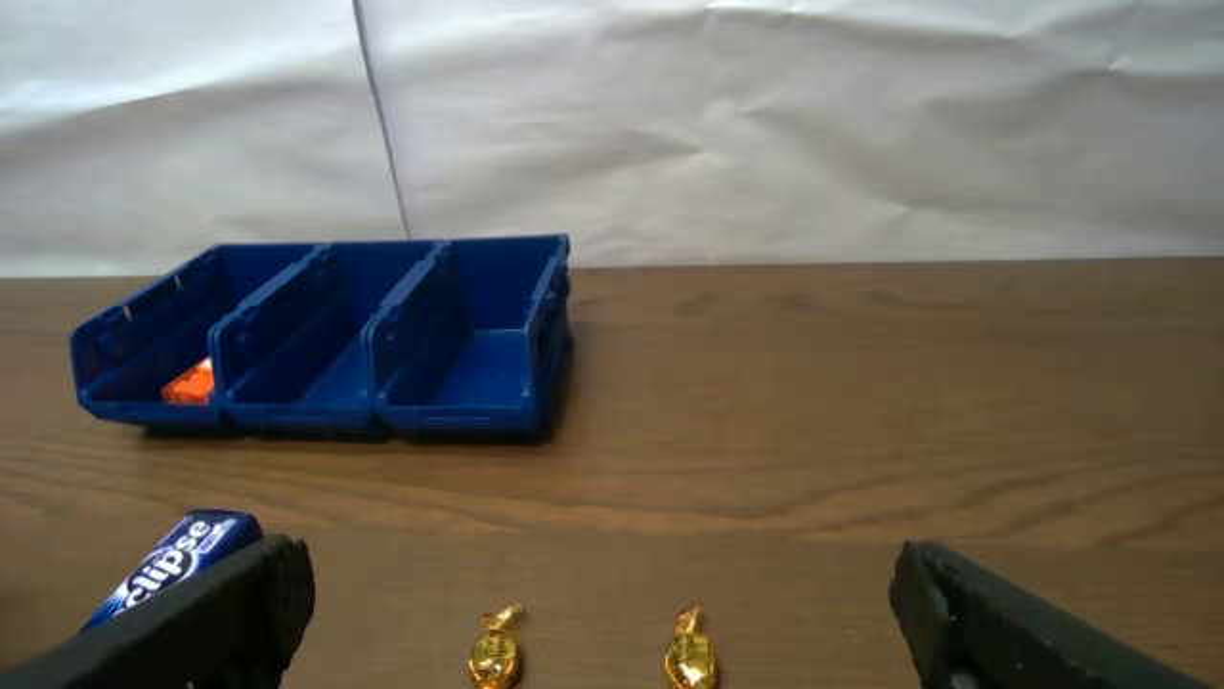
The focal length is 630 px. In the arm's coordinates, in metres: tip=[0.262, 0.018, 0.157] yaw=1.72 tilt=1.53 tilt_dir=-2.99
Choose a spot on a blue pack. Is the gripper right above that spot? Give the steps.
Blue pack: pixel (169, 563)
Spot straight below the gripper: below the image
Gap right in the image ≈ -0.216 m
Gap up in the image ≈ 0.124 m
Image right, in the arm's axes = (cos(yaw), sin(yaw)) = (cos(1.72), sin(1.72)) = (-0.149, 0.989)
Image up, in the arm's axes = (-sin(yaw), cos(yaw)) = (-0.989, -0.149)
Move = gap right * image right + gap up * image up = -0.216 * (-0.149, 0.989) + 0.124 * (-0.989, -0.149) = (-0.090, -0.232) m
Goal = tip + move = (0.262, 0.018) + (-0.090, -0.232) = (0.172, -0.214) m
Length of the move = sqrt((-0.090)^2 + (-0.232)^2) = 0.249 m
Lined up (within 0.02 m)? 0.249 >= 0.02, so no
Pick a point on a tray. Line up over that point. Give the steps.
Tray: pixel (469, 374)
Spot straight below the gripper: below the image
Gap right in the image ≈ -0.119 m
Gap up in the image ≈ 0.316 m
Image right, in the arm's axes = (cos(yaw), sin(yaw)) = (cos(1.72), sin(1.72)) = (-0.149, 0.989)
Image up, in the arm's axes = (-sin(yaw), cos(yaw)) = (-0.989, -0.149)
Move = gap right * image right + gap up * image up = -0.119 * (-0.149, 0.989) + 0.316 * (-0.989, -0.149) = (-0.295, -0.165) m
Goal = tip + move = (0.262, 0.018) + (-0.295, -0.165) = (-0.033, -0.147) m
Length of the move = sqrt((-0.295)^2 + (-0.165)^2) = 0.338 m
Lined up before moving (within 0.02 m)? 0.338 >= 0.02, so no
